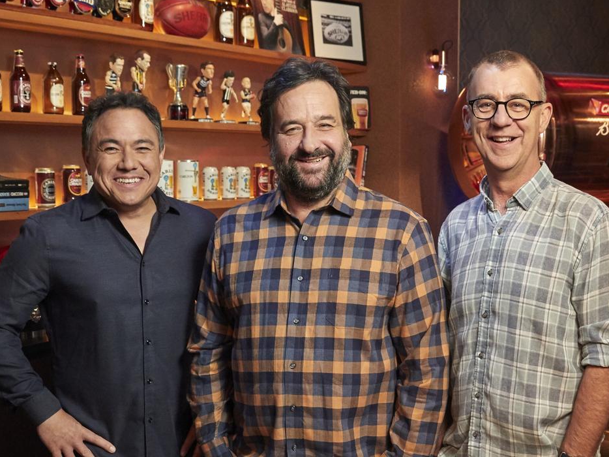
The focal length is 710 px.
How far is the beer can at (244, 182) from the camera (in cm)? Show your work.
Edge pixels: (243, 166), (244, 198)
True size ≈ 17.9 cm
Apparent size = sqrt((244 - 243)^2 + (198 - 166)^2) = 32 px
Distance = focal length * true size / apparent size = 710 * 17.9 / 32 = 397.2 cm
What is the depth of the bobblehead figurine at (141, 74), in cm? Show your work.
Edge pixels: (143, 50), (135, 92)
True size ≈ 21.0 cm
Apparent size = sqrt((143 - 135)^2 + (92 - 50)^2) = 43 px
Distance = focal length * true size / apparent size = 710 * 21.0 / 43 = 346.7 cm
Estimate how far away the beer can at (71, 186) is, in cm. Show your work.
Edge pixels: (66, 165), (68, 201)
True size ≈ 16.8 cm
Apparent size = sqrt((68 - 66)^2 + (201 - 165)^2) = 36 px
Distance = focal length * true size / apparent size = 710 * 16.8 / 36 = 331.3 cm
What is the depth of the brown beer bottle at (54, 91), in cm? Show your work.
Edge pixels: (54, 61), (54, 114)
True size ≈ 23.7 cm
Apparent size = 114 - 61 = 53 px
Distance = focal length * true size / apparent size = 710 * 23.7 / 53 = 317.5 cm
